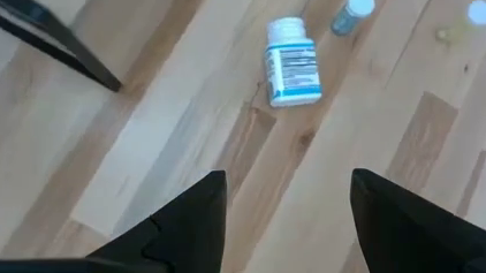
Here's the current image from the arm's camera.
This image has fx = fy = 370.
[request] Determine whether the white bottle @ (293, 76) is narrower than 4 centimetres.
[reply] no
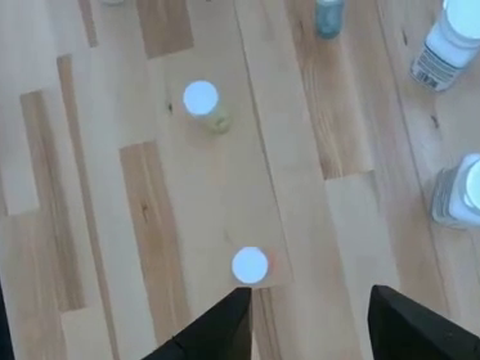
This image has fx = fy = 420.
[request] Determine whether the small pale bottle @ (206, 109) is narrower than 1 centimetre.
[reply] no
